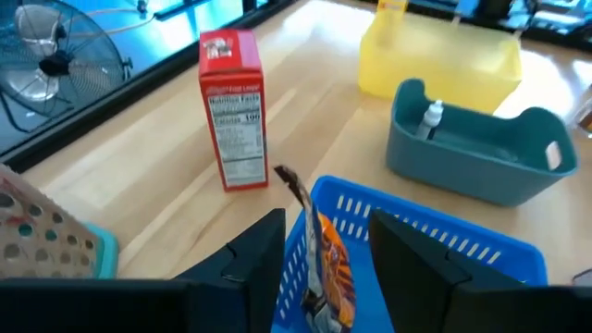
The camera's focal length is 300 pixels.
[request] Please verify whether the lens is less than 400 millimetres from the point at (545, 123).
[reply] Yes.
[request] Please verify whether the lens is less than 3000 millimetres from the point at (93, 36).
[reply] Yes.
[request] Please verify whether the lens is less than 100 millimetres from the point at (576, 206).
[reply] No.
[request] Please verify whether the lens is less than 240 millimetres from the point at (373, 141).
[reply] No.
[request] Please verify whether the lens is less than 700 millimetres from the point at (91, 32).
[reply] No.
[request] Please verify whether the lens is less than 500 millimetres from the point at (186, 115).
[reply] Yes.
